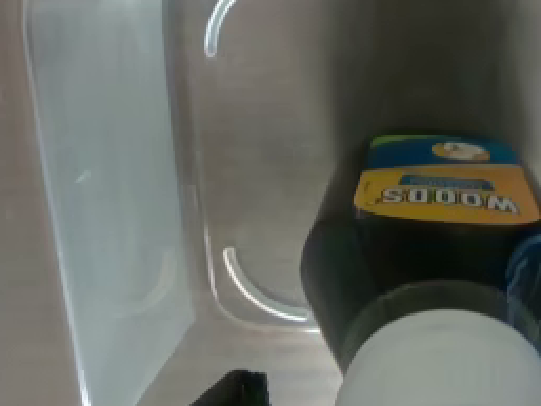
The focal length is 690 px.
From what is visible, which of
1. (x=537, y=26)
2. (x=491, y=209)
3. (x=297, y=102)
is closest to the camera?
(x=491, y=209)

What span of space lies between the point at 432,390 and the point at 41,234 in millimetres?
159

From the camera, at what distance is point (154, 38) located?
7.30 inches

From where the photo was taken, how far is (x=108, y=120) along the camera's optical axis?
19.6cm

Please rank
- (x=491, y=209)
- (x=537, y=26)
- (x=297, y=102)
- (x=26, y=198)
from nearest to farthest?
1. (x=491, y=209)
2. (x=537, y=26)
3. (x=297, y=102)
4. (x=26, y=198)

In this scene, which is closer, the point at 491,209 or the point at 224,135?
the point at 491,209

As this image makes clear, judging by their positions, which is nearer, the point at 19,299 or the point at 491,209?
the point at 491,209

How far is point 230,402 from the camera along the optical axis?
0.276 ft

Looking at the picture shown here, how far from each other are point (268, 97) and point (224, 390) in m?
0.109

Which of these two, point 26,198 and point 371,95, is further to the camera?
point 26,198

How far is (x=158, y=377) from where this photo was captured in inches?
8.80

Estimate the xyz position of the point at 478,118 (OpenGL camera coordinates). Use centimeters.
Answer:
(5.5, 2.2, -17.4)

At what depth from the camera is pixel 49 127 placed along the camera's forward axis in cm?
20.1

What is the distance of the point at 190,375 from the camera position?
221 mm

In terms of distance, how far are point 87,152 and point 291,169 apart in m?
0.056

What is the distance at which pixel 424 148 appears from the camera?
0.155 meters

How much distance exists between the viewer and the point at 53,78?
7.69 inches

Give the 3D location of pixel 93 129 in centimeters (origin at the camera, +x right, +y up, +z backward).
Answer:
(-4.6, 2.0, -19.8)

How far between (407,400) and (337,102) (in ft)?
0.374

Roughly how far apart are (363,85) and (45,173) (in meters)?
0.092

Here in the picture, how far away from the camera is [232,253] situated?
0.203 metres

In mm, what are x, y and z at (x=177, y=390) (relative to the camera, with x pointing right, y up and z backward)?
(-27, -57, -224)

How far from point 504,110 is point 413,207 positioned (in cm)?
6.6
